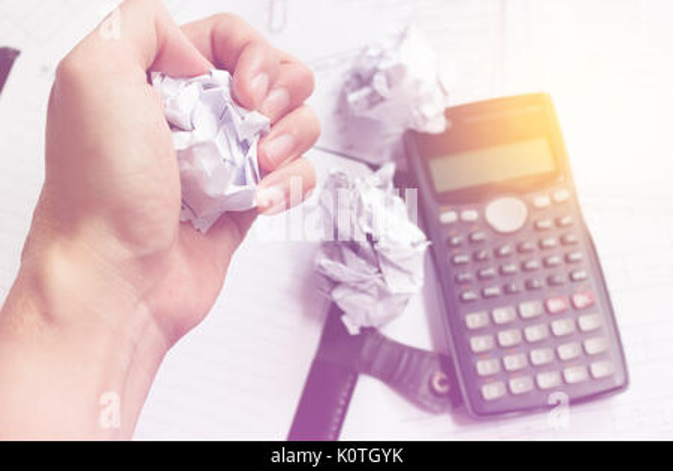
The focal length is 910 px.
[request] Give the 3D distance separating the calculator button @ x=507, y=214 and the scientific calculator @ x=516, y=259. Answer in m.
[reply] 0.023
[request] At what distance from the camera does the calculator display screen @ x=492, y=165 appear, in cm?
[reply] 45.0
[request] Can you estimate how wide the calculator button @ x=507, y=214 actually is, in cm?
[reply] 2.1
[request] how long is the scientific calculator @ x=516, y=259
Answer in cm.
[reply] 15.2
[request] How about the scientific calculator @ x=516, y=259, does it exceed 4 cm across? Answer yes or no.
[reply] yes
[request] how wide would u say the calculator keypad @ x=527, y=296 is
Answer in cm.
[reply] 6.5
